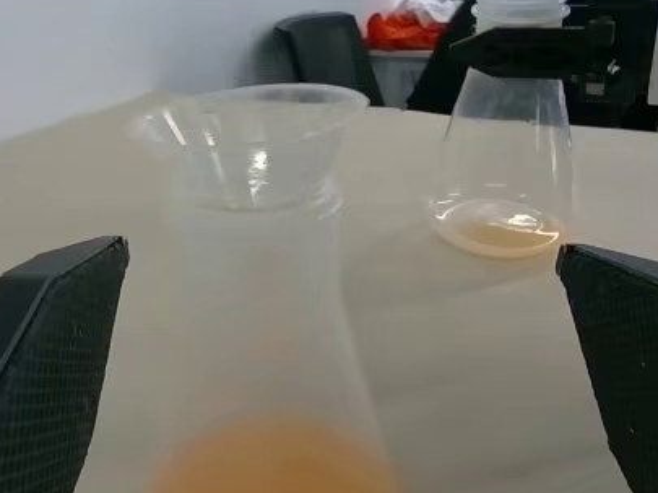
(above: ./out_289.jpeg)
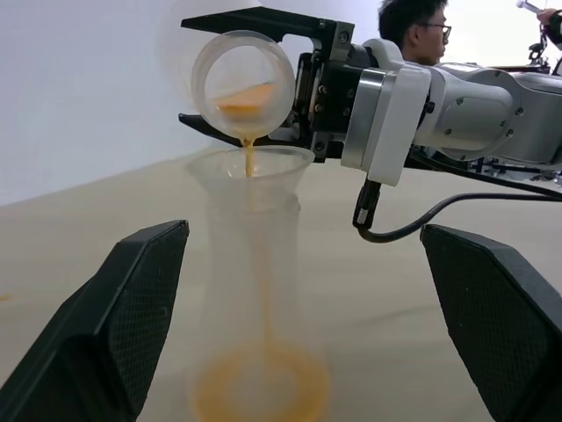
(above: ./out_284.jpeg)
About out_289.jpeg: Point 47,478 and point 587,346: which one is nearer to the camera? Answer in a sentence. Comparing how far point 47,478 and point 587,346 are from the camera, the nearer is point 47,478.
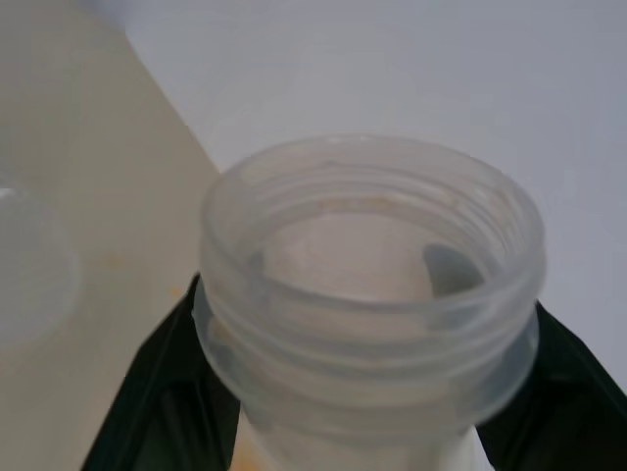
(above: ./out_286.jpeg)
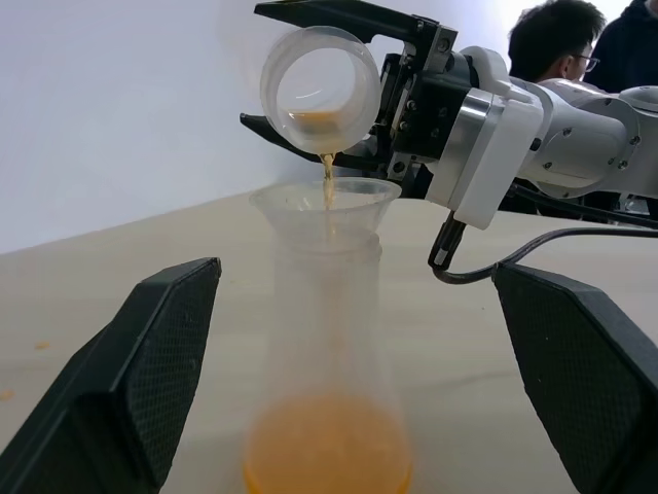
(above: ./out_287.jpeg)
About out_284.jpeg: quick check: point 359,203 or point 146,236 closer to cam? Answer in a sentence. Checking point 359,203 against point 146,236, the one with less depth is point 146,236.
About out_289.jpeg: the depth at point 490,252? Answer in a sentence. From the lens, point 490,252 is about 42 centimetres away.
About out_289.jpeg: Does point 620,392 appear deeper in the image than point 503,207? no
